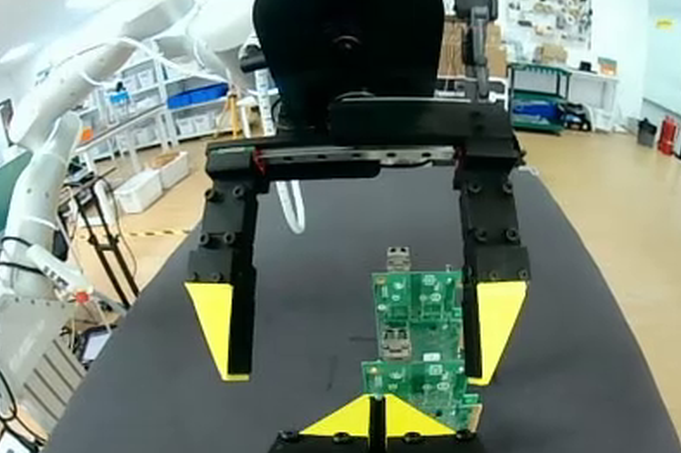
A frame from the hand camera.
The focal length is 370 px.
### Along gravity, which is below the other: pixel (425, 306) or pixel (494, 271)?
pixel (425, 306)

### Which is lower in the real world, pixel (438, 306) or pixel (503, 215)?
pixel (438, 306)

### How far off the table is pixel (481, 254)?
0.222 metres

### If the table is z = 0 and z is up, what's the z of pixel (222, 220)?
0.233 metres

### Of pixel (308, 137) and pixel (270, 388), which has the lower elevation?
pixel (270, 388)

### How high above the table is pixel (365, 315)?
0.000 metres

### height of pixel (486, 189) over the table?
0.236 metres

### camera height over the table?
0.298 metres

